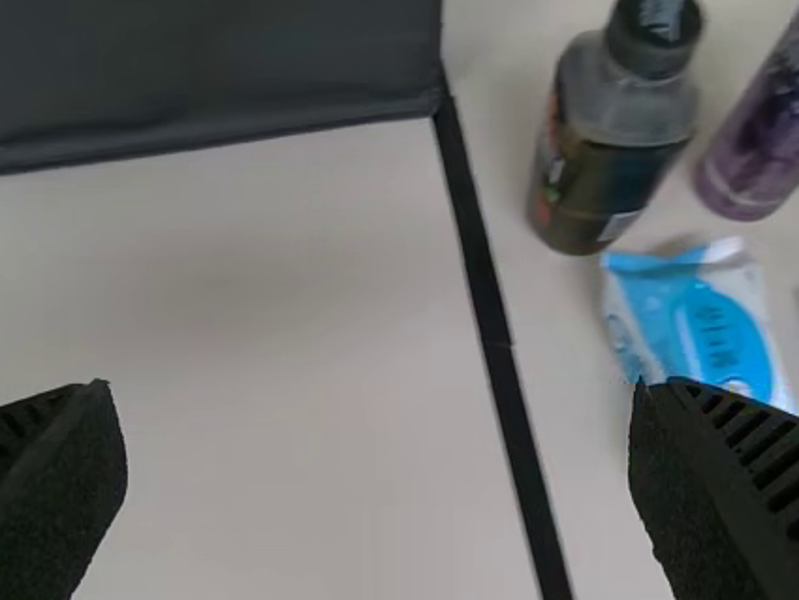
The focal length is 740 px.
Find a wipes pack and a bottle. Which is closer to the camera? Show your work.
Wipes pack: pixel (685, 315), depth: about 37.7 cm
Bottle: pixel (619, 126), depth: about 34.3 cm
Depths: 34.3 < 37.7
Closer to the camera: bottle
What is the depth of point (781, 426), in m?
0.096
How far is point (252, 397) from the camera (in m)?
0.418
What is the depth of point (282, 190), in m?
0.463
